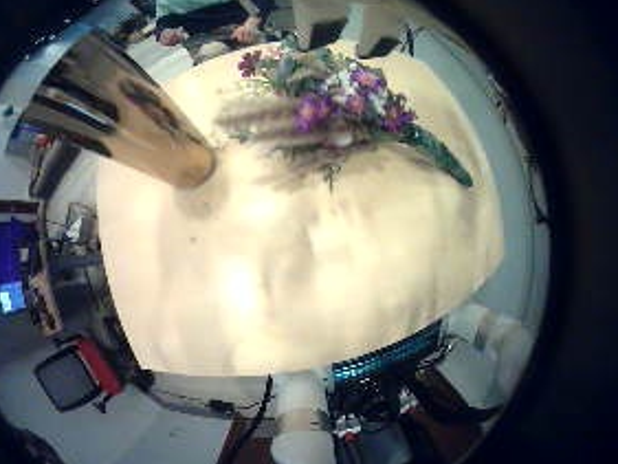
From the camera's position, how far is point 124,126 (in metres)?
0.066

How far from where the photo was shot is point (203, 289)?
234 millimetres

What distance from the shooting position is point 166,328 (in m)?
0.212

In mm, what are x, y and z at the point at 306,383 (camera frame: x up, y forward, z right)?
(-293, 251, 22)

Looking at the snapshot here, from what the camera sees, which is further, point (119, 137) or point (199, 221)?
point (199, 221)

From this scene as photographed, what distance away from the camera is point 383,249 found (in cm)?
29.0

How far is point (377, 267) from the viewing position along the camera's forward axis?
0.940 ft

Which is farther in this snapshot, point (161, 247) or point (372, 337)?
point (372, 337)

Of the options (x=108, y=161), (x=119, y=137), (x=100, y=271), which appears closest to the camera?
(x=119, y=137)

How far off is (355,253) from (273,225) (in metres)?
0.141

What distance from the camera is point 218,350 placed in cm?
23.2

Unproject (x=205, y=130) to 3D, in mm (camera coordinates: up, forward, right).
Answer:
(205, 247, -179)

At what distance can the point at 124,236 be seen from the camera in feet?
0.664

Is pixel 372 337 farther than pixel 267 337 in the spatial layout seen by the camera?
Yes

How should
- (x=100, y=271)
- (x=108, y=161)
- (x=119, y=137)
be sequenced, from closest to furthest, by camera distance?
(x=119, y=137)
(x=108, y=161)
(x=100, y=271)

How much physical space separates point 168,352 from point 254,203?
380 millimetres

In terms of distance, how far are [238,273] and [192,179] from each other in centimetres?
17.5

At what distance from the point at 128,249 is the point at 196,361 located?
0.963 ft

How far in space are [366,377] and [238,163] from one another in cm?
56.5

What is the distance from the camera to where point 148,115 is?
0.279 ft

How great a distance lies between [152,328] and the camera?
0.205 metres

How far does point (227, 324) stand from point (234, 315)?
24mm

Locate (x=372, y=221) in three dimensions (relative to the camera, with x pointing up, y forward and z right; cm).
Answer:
(1.9, 28.9, 10.9)
